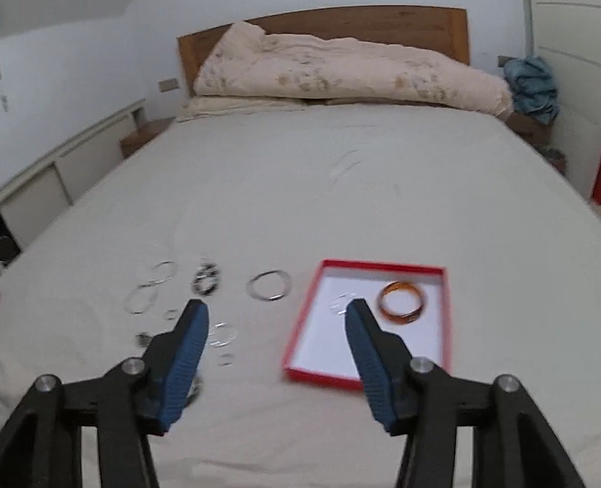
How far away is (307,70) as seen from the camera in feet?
4.34

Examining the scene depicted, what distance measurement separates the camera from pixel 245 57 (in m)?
1.47

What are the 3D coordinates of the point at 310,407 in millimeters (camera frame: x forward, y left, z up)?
(348, -16, -201)

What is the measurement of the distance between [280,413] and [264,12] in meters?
1.95

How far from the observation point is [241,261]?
584 mm

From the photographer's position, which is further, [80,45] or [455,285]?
[80,45]

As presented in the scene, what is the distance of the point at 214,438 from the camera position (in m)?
0.32

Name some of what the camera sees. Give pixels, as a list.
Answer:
- amber bangle [403,302]
- silver bangle [269,285]

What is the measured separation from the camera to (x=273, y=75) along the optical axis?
53.62 inches

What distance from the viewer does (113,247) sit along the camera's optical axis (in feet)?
2.20

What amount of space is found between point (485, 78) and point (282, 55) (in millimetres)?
1041

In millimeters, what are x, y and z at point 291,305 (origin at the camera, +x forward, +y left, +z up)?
(486, 14, -96)

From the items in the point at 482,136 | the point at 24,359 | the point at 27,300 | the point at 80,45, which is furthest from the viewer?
the point at 80,45

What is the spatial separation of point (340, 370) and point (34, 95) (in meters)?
1.80

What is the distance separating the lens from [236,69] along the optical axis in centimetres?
143.0

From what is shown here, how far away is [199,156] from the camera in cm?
108.1

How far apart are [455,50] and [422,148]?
42.07 inches

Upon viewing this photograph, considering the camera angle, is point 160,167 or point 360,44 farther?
point 360,44
